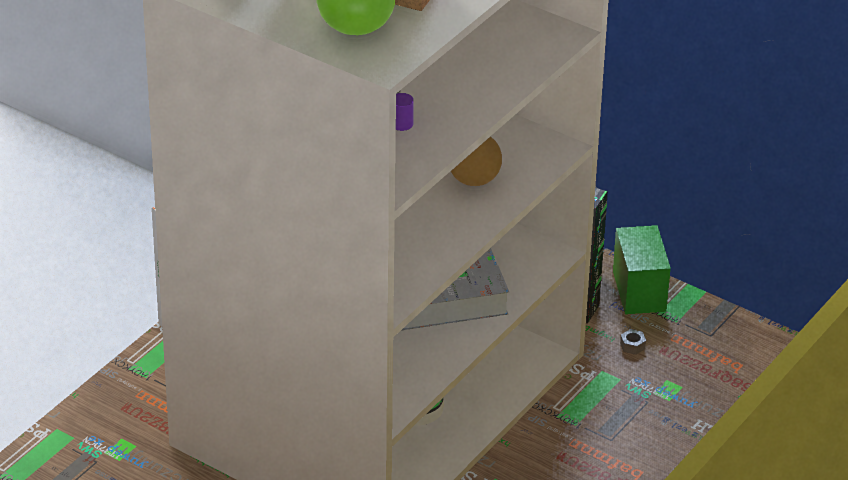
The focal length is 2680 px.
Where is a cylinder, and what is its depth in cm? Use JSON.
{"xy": [404, 111], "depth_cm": 259.9}
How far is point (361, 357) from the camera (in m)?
2.639
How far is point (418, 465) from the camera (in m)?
2.879
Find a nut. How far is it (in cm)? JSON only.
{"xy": [633, 342], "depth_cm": 303.6}
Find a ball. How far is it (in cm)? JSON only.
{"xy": [480, 164], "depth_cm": 274.8}
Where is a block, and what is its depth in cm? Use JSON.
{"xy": [641, 269], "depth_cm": 305.8}
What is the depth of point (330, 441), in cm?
273.9
